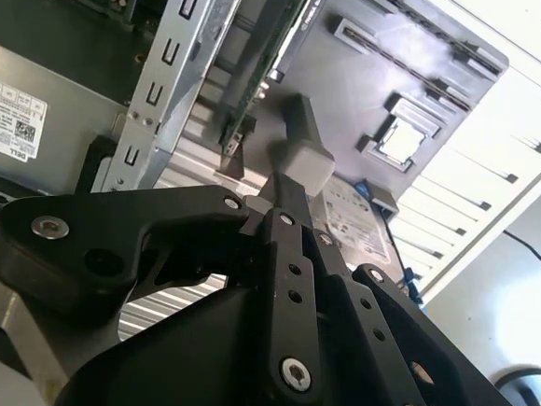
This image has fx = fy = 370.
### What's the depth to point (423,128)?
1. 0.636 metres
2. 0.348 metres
2

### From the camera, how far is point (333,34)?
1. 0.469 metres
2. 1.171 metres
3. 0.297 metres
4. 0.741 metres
3

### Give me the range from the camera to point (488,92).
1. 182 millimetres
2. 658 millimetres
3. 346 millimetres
3

